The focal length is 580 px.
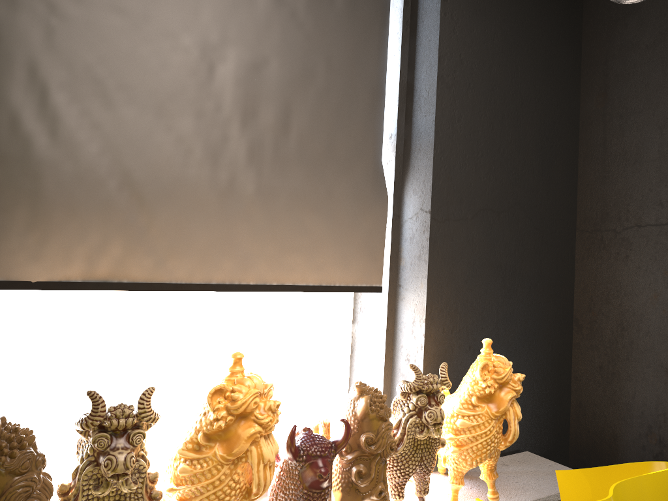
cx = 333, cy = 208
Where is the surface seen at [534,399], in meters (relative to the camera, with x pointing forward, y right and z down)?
(3.02, 1.05, 1.00)

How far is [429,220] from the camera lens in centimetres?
265

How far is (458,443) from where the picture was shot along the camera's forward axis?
218 cm

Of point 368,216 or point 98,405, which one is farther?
point 368,216

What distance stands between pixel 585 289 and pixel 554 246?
0.99 ft

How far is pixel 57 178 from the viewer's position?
1.96 meters

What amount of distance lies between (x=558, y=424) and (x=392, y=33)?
2261 millimetres

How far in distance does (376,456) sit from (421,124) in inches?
59.5

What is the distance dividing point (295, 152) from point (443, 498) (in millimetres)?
1540

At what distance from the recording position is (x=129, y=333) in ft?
7.80

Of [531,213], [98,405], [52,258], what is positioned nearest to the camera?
[98,405]

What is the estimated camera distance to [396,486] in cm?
207

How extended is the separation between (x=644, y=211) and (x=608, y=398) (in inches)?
39.2

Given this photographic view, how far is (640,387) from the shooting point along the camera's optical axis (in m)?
2.88

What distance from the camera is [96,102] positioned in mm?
2057

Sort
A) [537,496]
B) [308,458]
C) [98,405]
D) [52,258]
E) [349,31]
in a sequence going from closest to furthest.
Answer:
1. [98,405]
2. [308,458]
3. [52,258]
4. [537,496]
5. [349,31]

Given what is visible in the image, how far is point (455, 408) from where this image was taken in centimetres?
218

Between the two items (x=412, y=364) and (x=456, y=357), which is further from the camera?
(x=456, y=357)

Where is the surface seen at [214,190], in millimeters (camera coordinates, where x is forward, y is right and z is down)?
(2293, -473, -74)

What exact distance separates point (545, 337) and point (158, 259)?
6.79 ft

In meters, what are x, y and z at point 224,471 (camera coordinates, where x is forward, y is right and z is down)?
(1.57, -0.30, 0.71)

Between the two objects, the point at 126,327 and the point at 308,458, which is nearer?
the point at 308,458

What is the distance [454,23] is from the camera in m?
2.76
